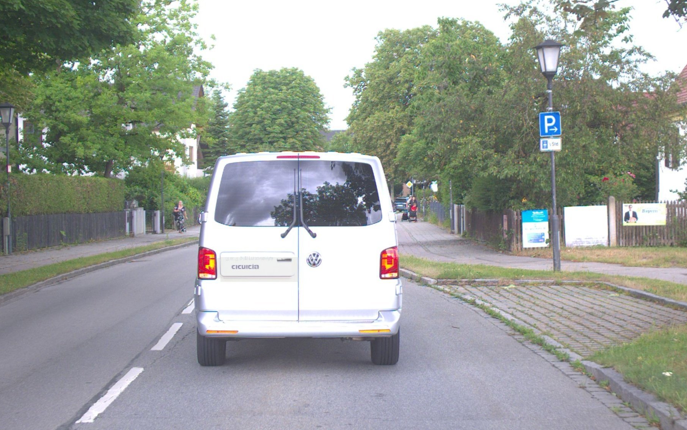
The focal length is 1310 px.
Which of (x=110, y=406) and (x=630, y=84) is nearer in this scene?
(x=110, y=406)

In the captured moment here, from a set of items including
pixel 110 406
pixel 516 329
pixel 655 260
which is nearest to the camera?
pixel 110 406

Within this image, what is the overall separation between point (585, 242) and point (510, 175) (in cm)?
237

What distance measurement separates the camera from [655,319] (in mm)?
15662

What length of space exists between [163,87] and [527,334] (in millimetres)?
37826

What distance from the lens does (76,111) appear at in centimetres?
4895

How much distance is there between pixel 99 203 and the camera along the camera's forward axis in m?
45.8

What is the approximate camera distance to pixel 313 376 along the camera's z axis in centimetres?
1128

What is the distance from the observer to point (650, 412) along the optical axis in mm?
9263

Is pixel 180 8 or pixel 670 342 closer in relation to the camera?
pixel 670 342

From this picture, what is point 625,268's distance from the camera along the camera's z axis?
25230mm

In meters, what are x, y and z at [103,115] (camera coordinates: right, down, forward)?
(-9.66, -3.97, 52.65)

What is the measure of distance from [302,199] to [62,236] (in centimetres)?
3122

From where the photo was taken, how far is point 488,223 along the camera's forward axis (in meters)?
40.7

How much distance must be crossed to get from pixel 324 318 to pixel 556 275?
41.1 feet

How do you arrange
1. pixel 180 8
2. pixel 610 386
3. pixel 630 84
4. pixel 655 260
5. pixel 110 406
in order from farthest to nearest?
pixel 180 8
pixel 630 84
pixel 655 260
pixel 610 386
pixel 110 406

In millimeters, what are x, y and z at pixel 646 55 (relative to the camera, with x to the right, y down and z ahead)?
(7233, -3783, 31245)

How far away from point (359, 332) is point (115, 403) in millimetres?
2153

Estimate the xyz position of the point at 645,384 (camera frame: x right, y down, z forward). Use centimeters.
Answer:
(232, 129, 1002)

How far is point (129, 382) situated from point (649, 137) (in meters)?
25.5

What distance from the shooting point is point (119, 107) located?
163ft

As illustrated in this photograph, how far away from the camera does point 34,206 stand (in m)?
37.8

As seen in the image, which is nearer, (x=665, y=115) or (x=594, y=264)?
(x=594, y=264)
